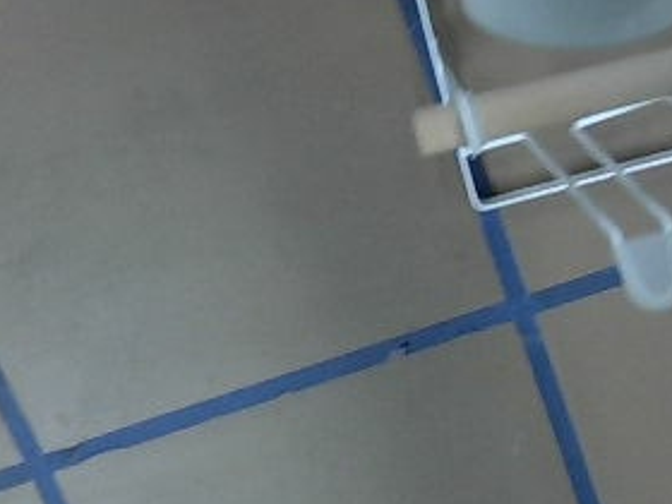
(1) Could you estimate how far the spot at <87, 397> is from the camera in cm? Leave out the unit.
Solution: 52.8
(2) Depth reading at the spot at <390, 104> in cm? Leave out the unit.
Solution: 48.4
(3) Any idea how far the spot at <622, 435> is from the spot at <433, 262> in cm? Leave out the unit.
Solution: 12.3
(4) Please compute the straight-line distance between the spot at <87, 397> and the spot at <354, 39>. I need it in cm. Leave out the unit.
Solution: 20.6
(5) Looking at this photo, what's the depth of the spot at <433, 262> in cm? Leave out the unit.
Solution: 50.2
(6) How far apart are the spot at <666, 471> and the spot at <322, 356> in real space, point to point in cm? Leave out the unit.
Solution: 17.1
